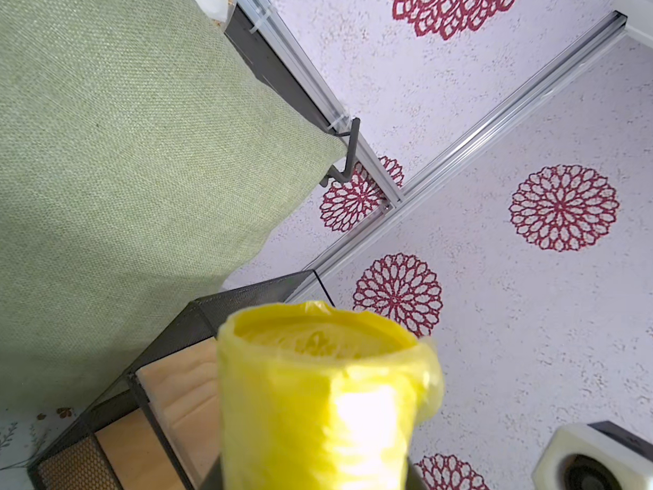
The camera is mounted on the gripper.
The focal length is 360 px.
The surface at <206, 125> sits 27.4 cm from the camera.
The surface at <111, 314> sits 29.9 cm from the camera.
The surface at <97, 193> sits 24.1 cm from the camera.
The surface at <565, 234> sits 67.8 cm from the camera.
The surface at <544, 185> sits 72.2 cm from the camera.
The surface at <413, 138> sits 72.9 cm from the camera.
